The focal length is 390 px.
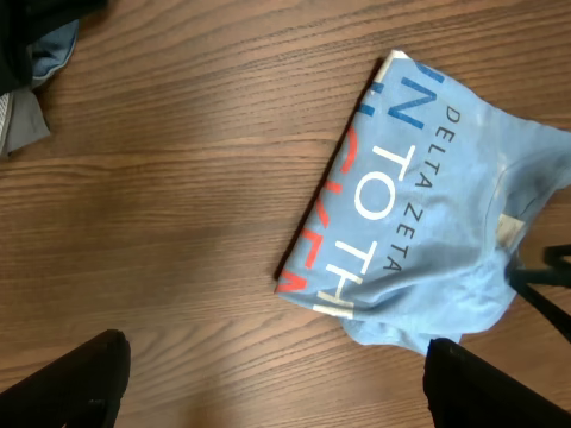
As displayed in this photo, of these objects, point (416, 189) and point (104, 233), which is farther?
point (416, 189)

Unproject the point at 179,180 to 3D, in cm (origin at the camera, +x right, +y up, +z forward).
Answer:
(-8.9, 2.8, 32.2)

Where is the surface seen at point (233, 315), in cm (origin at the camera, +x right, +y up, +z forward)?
(-4.8, -9.4, 35.8)

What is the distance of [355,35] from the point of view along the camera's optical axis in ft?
1.06

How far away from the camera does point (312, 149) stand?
33.8 cm

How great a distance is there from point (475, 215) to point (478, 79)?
0.13m

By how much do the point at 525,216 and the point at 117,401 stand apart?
0.39 m

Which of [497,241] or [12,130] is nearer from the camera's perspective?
[12,130]

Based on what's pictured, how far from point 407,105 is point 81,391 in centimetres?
32.1

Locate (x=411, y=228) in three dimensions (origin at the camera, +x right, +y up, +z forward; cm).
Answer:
(11.4, -1.4, 35.2)

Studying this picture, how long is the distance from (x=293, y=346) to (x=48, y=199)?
0.832 ft

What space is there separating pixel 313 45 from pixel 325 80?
29 mm

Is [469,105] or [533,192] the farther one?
[533,192]

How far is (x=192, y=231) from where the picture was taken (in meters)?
0.33

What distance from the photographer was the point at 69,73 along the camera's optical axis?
0.29 metres

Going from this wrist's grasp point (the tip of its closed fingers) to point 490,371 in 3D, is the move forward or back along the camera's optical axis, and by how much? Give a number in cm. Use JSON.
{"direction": "back", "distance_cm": 2.1}

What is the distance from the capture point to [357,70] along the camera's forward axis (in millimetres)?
332

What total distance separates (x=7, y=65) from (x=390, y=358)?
39.4 cm

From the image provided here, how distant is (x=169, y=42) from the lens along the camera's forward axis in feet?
0.98

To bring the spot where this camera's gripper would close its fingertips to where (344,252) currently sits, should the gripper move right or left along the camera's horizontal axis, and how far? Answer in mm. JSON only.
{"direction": "right", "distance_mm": 55}

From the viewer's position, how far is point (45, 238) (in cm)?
31.2

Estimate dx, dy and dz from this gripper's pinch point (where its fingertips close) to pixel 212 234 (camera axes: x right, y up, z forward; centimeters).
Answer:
(-6.2, 1.6, 24.3)

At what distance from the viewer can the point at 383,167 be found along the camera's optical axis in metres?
0.34

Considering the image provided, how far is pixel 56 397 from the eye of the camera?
65 mm

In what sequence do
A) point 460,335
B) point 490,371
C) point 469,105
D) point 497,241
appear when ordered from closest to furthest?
point 490,371, point 469,105, point 497,241, point 460,335

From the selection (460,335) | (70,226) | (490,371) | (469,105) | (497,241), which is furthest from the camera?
(460,335)

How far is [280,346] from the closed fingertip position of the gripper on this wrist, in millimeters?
295
